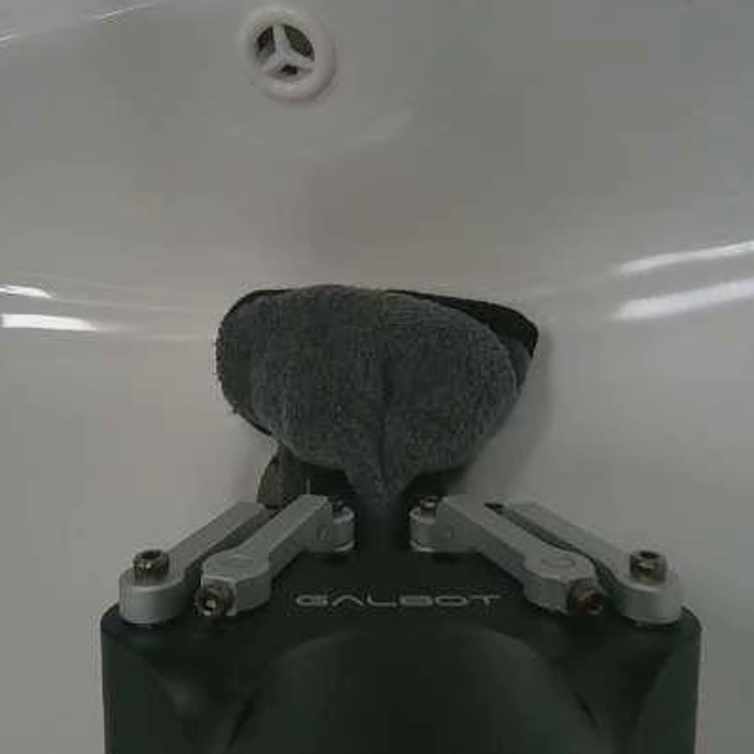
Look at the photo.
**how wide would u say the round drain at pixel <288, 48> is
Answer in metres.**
0.027

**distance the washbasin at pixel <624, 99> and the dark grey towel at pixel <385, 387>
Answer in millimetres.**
103

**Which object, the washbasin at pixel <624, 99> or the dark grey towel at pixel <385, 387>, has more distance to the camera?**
washbasin

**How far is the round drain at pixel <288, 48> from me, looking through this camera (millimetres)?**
217

